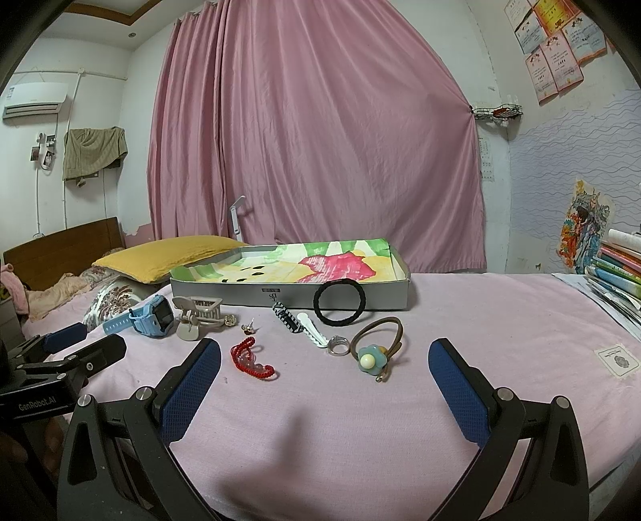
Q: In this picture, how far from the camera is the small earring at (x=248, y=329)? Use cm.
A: About 25.0 cm.
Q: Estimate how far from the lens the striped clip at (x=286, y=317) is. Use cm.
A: About 27.1 cm.
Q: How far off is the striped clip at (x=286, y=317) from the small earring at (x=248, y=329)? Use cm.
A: About 4.5 cm.
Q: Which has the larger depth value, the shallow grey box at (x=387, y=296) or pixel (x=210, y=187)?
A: Pixel (x=210, y=187).
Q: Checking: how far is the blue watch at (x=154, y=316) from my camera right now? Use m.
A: About 0.226 m.
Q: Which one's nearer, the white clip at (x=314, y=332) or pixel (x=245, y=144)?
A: The white clip at (x=314, y=332).
